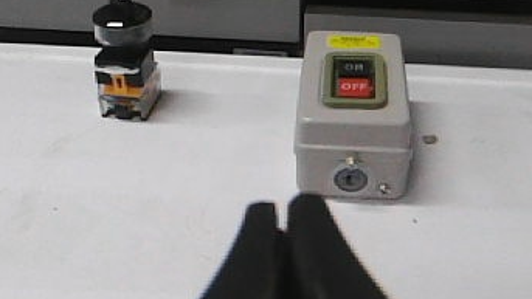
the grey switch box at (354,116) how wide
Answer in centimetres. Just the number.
6

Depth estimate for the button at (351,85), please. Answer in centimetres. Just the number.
40

